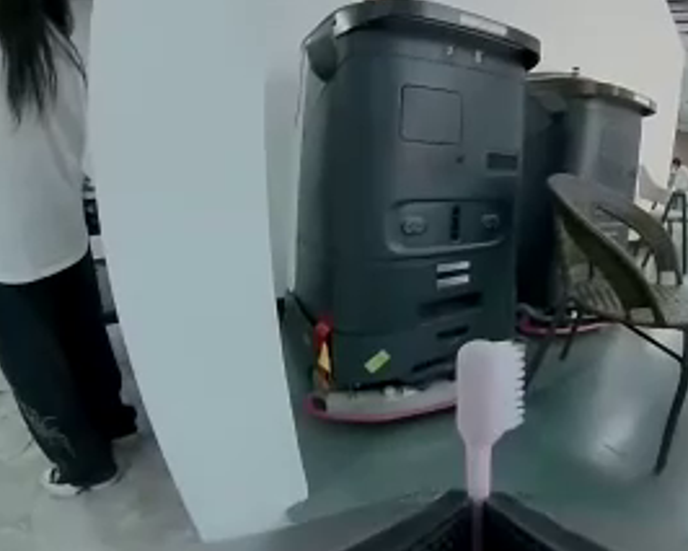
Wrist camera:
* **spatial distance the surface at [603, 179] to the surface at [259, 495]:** 1.51 meters
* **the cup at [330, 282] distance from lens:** not visible
